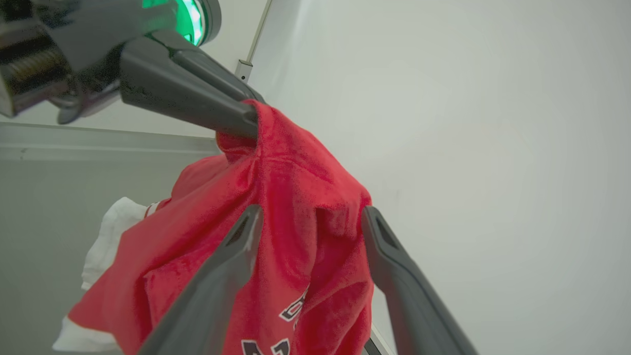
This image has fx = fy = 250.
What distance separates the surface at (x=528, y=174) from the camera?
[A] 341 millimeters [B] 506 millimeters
A
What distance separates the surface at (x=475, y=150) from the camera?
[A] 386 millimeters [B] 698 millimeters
A
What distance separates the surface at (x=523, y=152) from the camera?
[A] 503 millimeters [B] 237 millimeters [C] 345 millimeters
C
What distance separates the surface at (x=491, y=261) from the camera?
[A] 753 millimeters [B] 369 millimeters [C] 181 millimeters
B
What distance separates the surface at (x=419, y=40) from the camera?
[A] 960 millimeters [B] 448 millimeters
B
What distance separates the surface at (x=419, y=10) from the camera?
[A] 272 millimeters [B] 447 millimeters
B
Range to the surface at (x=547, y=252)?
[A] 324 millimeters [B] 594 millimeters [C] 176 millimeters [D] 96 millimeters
A
